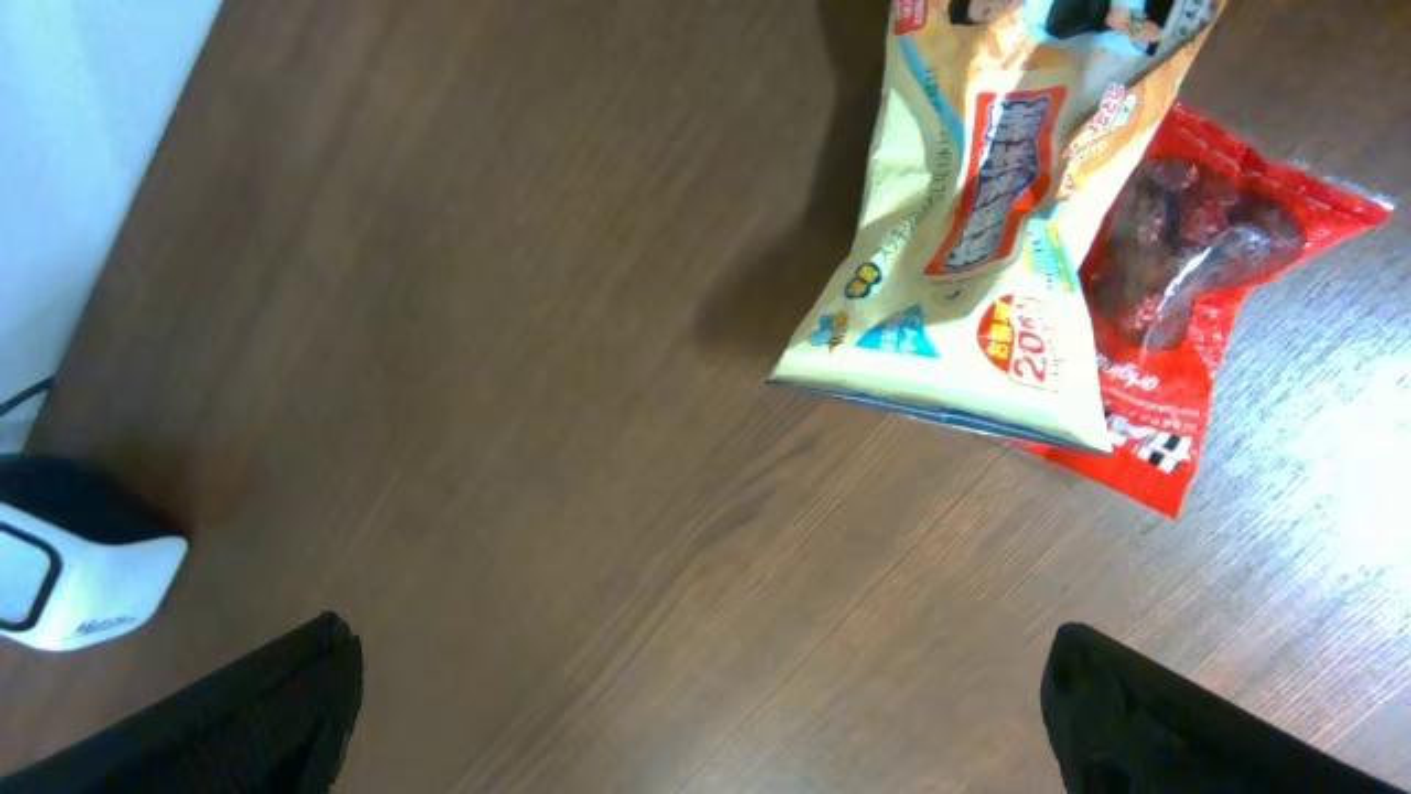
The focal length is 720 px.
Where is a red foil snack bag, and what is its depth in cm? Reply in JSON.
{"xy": [1222, 217], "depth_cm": 28.2}
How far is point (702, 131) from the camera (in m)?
0.367
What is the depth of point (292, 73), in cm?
41.2
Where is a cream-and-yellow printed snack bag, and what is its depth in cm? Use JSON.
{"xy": [1030, 84], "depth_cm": 28.5}
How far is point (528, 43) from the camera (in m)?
0.380
